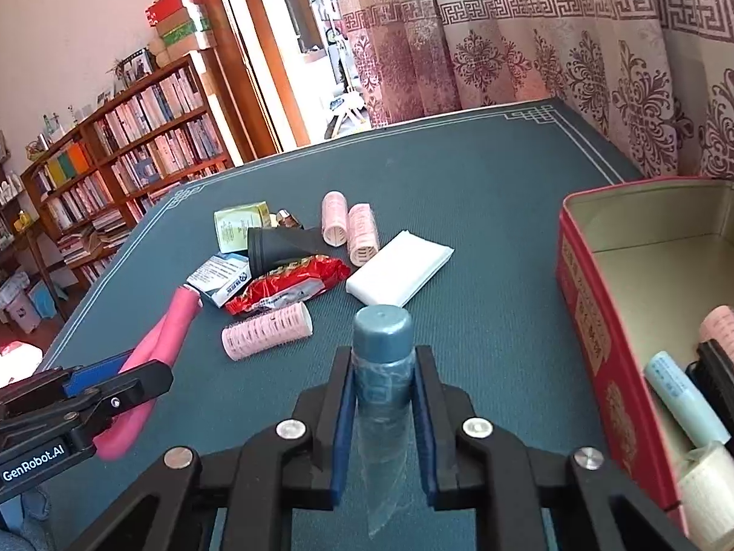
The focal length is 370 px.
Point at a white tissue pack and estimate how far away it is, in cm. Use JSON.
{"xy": [401, 267], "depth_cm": 29.1}
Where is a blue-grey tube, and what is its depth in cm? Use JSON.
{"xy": [383, 364], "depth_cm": 10.1}
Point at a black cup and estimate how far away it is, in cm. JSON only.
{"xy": [280, 243], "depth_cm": 33.3}
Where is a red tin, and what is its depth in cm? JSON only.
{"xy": [589, 310], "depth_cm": 18.3}
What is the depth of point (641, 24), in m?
0.209
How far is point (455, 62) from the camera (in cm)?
71.5
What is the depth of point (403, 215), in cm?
38.0
